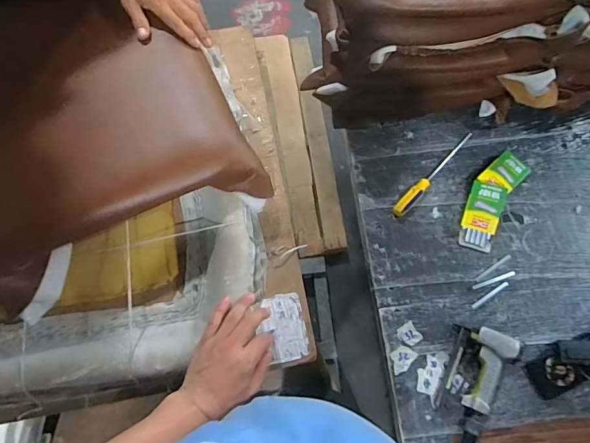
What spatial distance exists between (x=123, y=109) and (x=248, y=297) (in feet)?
1.094

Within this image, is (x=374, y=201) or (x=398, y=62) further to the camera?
(x=374, y=201)

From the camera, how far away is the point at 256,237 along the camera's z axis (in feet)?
2.283

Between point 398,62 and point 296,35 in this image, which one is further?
point 296,35

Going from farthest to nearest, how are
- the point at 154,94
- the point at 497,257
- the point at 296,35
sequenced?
the point at 296,35
the point at 497,257
the point at 154,94

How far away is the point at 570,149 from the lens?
1034 millimetres

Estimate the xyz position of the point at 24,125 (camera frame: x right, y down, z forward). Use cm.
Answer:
(-40.0, -14.1, 61.8)

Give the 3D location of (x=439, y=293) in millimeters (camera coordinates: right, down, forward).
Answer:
(322, 159, 964)

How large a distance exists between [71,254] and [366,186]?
655 mm

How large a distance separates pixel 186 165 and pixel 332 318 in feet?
3.803

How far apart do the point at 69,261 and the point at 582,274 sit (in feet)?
3.394

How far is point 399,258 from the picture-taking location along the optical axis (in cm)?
98.6

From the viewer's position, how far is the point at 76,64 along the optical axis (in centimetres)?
65.1

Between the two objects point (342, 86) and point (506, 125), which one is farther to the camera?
point (506, 125)

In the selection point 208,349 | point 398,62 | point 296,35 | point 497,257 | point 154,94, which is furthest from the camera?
point 296,35

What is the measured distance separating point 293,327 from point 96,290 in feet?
1.040

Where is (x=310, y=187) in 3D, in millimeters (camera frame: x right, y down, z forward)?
(60, -137, 1708)

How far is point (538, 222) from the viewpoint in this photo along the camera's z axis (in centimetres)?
100.1

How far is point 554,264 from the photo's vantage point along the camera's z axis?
0.978 metres

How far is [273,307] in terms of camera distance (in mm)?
674

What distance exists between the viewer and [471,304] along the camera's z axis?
96.5 centimetres

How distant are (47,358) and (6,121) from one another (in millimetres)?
350

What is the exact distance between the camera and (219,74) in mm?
770
